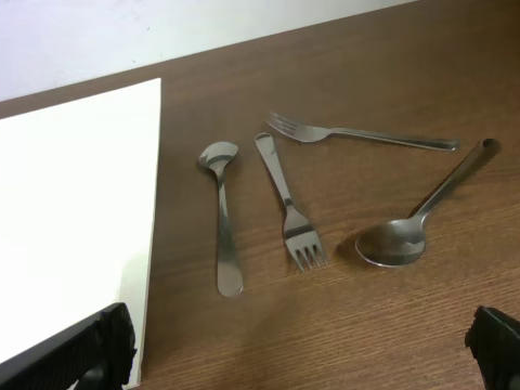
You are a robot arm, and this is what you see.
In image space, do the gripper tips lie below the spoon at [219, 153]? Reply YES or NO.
YES

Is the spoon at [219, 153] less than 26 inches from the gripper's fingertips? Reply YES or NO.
YES

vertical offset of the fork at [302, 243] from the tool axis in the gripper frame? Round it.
3 inches down

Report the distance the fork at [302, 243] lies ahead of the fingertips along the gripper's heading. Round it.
6 inches

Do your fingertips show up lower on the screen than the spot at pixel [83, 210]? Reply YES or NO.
YES

